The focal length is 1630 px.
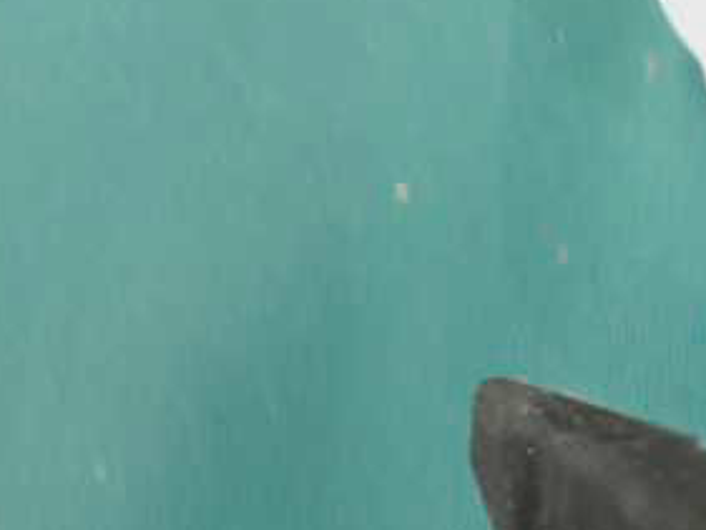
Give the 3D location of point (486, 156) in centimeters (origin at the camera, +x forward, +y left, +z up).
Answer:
(28.7, -2.3, 1.8)

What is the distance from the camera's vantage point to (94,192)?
270 mm

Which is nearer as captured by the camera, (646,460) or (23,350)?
(646,460)

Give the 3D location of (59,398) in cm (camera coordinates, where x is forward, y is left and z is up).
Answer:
(25.3, 4.6, -2.1)

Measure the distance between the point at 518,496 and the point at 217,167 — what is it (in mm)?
146

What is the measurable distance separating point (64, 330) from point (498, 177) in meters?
0.080

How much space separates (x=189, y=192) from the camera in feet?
0.897

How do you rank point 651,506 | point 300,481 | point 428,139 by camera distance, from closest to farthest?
point 651,506 < point 300,481 < point 428,139

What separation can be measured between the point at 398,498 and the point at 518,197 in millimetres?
59

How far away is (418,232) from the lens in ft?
0.911

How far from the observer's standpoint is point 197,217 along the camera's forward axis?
27.2 centimetres

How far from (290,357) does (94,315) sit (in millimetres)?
32

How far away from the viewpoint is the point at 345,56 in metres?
0.290

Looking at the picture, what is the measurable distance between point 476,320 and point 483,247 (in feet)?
0.045

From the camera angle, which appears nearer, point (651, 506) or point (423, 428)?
point (651, 506)

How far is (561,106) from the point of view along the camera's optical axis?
0.294m

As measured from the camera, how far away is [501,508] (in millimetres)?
145

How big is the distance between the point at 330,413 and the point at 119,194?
51 mm

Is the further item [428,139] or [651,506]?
[428,139]

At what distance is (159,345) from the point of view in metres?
0.260

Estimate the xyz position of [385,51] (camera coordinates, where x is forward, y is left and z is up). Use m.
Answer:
(0.292, -0.006, 0.038)

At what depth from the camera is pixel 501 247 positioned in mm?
279

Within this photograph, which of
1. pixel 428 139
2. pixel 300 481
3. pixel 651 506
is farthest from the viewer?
pixel 428 139
